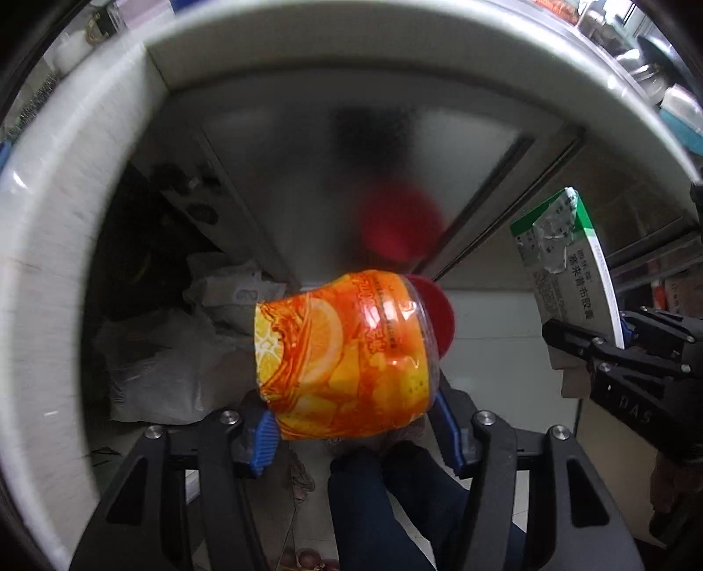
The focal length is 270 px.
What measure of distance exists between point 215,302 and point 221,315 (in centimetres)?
6.7

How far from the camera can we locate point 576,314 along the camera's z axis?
14.3 centimetres

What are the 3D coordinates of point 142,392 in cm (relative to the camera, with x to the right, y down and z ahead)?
(-29.5, 13.4, 26.4)

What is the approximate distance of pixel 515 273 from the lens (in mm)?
600

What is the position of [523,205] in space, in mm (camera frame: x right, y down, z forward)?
(223, -118, 288)

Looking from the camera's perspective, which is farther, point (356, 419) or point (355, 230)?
point (355, 230)

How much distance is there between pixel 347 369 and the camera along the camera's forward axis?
0.259 feet

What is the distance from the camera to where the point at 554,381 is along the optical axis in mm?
747

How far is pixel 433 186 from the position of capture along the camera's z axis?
0.898 ft

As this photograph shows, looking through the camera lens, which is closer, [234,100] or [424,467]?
[234,100]

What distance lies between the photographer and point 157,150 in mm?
169

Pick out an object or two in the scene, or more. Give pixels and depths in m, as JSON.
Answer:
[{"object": "orange fruit cup", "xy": [347, 356], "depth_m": 0.080}]

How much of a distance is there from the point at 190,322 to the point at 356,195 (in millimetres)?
346

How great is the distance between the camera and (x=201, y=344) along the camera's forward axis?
0.381 m

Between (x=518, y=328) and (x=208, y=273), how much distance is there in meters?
0.907

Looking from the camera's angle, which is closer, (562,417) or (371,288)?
(371,288)

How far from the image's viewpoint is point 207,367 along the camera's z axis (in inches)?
15.22

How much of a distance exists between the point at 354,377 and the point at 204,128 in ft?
0.723
